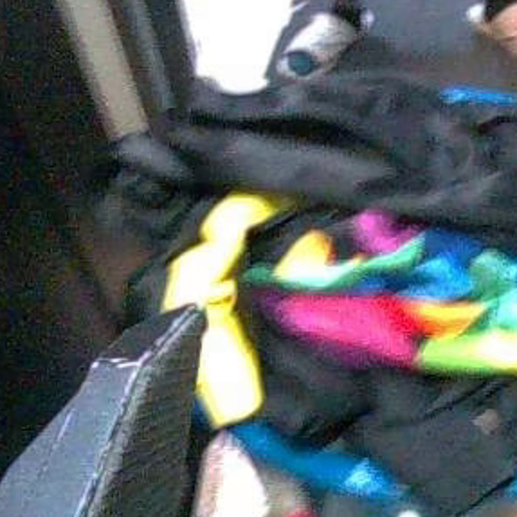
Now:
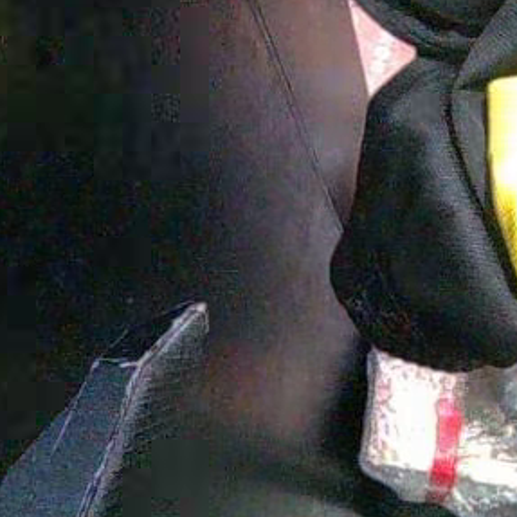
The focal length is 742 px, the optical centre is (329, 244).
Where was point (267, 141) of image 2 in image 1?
[91, 335]
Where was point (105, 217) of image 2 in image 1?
out of view
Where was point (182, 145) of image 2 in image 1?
[23, 316]
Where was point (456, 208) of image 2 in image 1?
hidden
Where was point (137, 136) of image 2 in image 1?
out of view
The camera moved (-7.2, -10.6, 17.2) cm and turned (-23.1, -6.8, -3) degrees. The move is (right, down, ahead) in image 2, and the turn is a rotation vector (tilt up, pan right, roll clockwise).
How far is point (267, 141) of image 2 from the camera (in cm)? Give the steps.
Match in image 1: (91, 335)
Lens distortion: small
Corrected for the turn = (91, 335) rotated by (23.1, 6.8, 3) degrees = (183, 21)
Shift in y = 21 − 141 = -120 px
Pixels from centre = 21 − 244 = -223 px
Depth = (focal length × move down − pixels from centre × move ahead) / shift = (742 × (-10.6) − (-223) × 17.2) / (-120) = (-7865.2 − (-3835.6)) / (-120) = -4029.6 / (-120) = 33.6 cm
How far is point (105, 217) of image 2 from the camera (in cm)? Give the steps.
Match in image 1: out of view, so can't triangulate
Estimated depth ≈ 21.0 cm
